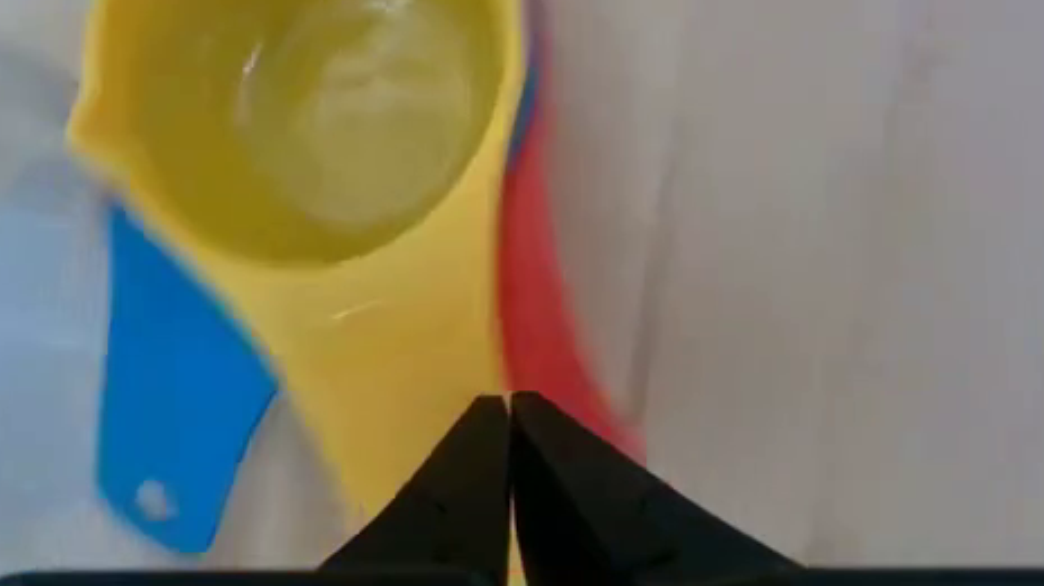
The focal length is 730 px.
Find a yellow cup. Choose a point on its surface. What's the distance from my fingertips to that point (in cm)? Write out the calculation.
Where the fingertips would meet: at (505, 426), depth ~ 11.0 cm
Yellow cup: at (304, 68), depth ~ 17.6 cm
Forward = object depth - fingertip depth = 17.6 - 11.0 = 6.6 cm
Right of the fingertips ~ -4.3 cm
Down from the fingertips ~ -7.5 cm
Straight-line distance = sqrt(forward**2 + right**2 + down**2) = sqrt(6.6**2 + (-4.3)**2 + (-7.5)**2) = 10.9 cm
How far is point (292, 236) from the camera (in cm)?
16.4
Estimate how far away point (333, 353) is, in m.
0.137
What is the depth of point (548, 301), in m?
0.168
